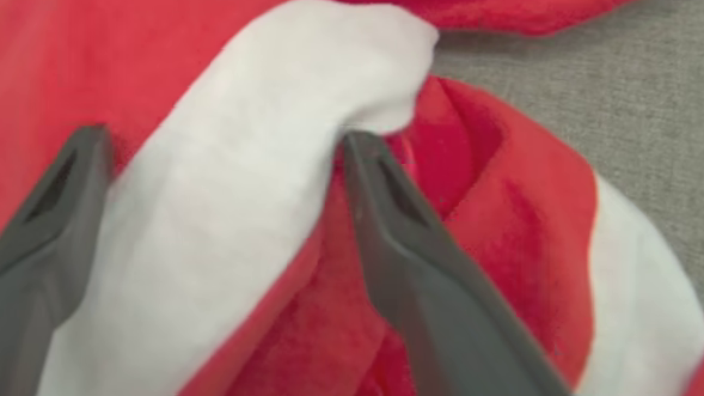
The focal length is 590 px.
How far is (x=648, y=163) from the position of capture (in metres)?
0.15

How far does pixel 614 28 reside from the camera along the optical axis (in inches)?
6.49

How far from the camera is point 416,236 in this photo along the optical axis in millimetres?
81

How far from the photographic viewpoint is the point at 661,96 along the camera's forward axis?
159mm

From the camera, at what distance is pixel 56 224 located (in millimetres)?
74

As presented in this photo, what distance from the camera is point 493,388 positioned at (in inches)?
2.66

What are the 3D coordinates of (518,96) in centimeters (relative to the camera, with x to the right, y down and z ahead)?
(4.2, -2.7, 16.2)

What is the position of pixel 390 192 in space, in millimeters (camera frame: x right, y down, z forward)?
(5, -1, 90)

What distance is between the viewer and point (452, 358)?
0.231 feet

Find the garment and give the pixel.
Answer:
(212, 220)

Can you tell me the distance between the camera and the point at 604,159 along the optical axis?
0.512ft
